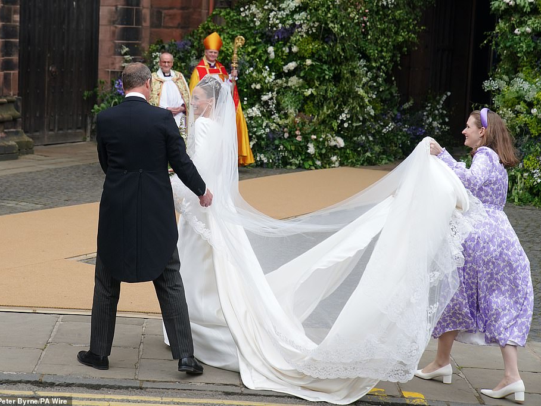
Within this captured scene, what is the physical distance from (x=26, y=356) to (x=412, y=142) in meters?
11.2

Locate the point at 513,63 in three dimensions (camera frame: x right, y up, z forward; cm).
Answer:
(366, 210, 1206)

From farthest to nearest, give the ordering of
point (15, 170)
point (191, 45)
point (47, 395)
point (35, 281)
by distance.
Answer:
point (191, 45) → point (15, 170) → point (35, 281) → point (47, 395)

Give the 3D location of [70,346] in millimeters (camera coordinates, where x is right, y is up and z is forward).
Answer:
(-1282, -917, 5145)

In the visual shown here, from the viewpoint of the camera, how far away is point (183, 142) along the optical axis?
4.76 m

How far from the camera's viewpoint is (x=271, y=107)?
13492 mm

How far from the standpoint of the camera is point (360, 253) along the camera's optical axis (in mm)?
4803

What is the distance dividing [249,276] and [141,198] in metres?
0.84

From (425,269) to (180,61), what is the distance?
10461mm

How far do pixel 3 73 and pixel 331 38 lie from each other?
5.47 m

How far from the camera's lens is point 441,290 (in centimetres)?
449

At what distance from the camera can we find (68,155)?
13.9 m

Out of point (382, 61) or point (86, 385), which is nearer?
point (86, 385)

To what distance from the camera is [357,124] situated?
13.7m

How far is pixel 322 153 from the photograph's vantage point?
1354 cm

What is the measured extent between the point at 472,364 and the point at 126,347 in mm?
2297

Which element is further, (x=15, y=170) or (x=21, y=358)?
(x=15, y=170)

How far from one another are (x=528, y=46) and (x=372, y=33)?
2952 millimetres

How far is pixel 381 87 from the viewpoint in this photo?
14.3 meters

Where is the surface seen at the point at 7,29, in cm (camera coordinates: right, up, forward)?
(-430, 284, 1313)

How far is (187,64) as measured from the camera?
46.1ft

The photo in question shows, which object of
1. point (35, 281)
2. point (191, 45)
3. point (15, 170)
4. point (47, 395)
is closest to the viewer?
point (47, 395)

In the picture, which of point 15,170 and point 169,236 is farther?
point 15,170
